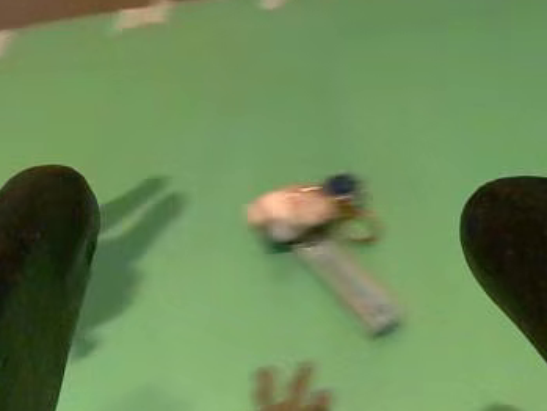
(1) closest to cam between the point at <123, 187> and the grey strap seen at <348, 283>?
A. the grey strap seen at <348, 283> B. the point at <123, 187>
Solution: A.
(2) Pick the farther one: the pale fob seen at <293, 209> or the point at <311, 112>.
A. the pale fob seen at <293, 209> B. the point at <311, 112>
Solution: B.
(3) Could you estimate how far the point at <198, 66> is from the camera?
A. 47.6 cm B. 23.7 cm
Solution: A.
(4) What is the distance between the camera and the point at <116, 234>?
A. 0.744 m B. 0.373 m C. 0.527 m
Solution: B.
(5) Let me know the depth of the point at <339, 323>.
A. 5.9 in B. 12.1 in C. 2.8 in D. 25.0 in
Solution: B.
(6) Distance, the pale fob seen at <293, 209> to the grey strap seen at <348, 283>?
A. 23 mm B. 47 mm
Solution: B.
